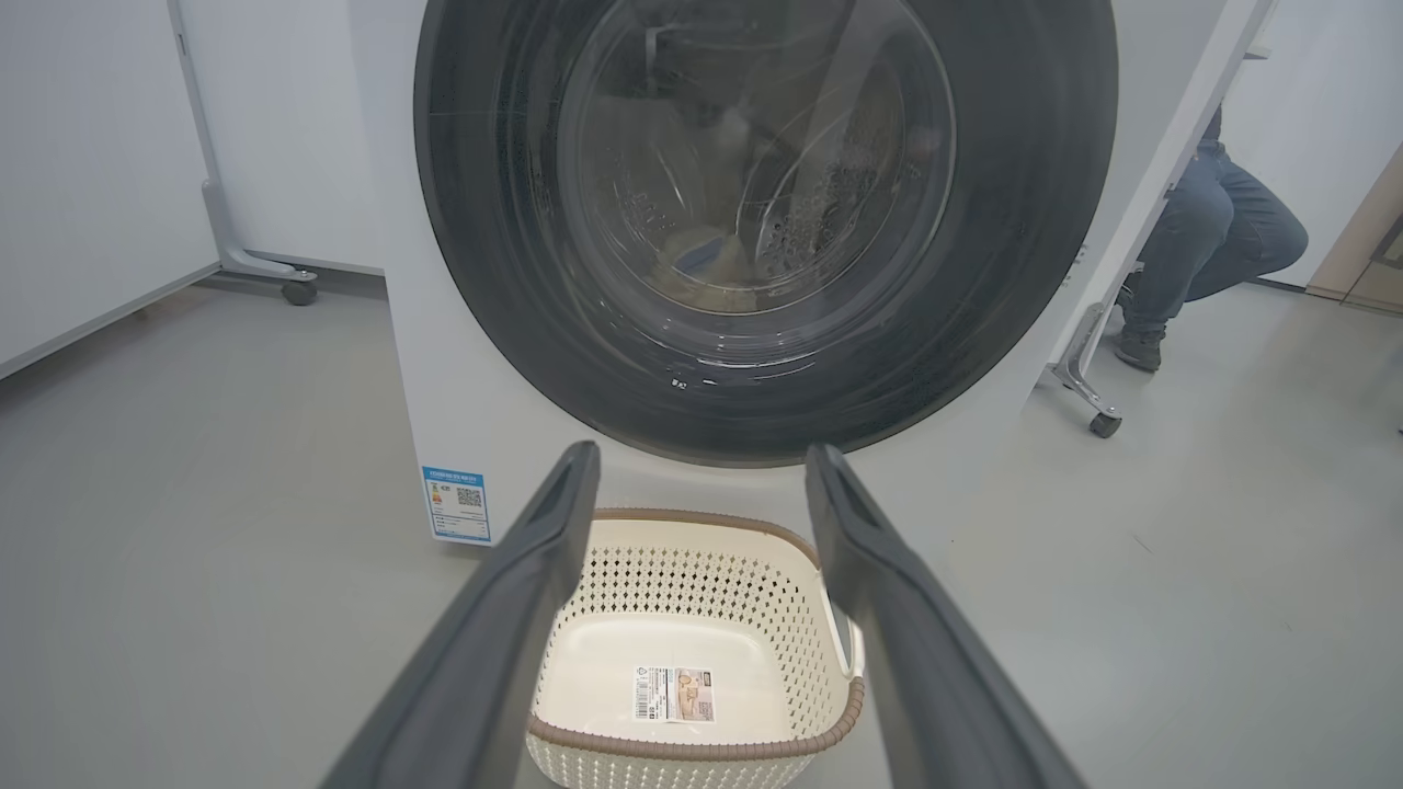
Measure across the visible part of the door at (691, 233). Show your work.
Actual size ≈ 47.4 cm
Edge pixels: (434, 233), (1085, 233)
Size in the image = 1085 - 434 = 651 px
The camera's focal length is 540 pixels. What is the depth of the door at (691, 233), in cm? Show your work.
Depth = focal length * actual size / size in the image = 540 * 47.4 / 651 = 39.3 cm
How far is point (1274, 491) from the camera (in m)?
1.022
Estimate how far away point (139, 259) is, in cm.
90.3
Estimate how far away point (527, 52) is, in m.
0.356
